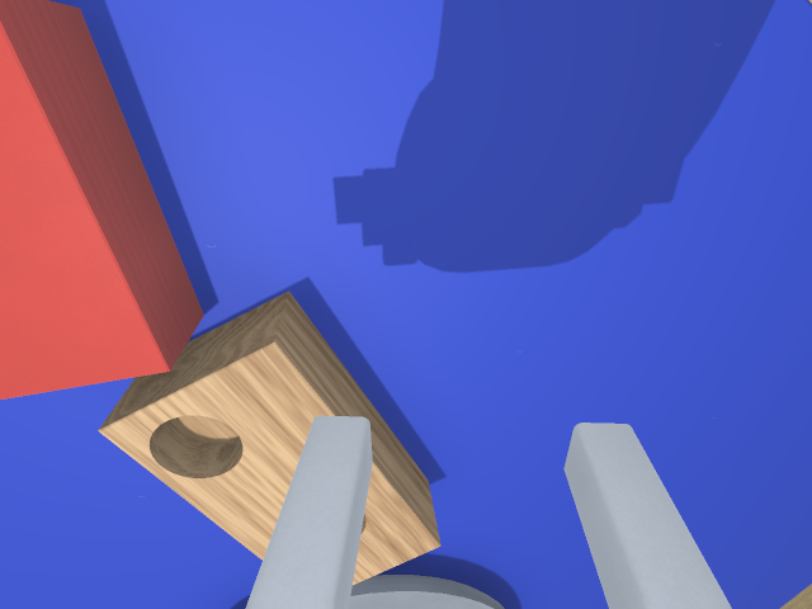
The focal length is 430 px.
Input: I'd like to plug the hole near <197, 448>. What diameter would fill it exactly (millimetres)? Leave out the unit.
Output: 33
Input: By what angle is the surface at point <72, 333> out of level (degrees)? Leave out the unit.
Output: 0
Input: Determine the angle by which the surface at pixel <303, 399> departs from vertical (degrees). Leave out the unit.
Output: 90
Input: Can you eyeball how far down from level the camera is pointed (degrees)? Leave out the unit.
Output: 61
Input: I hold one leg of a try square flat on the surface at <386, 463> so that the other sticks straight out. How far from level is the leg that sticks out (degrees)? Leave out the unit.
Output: 0
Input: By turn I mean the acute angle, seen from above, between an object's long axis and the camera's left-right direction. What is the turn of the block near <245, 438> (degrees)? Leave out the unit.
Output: 64
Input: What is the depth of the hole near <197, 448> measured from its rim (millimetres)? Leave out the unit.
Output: 19
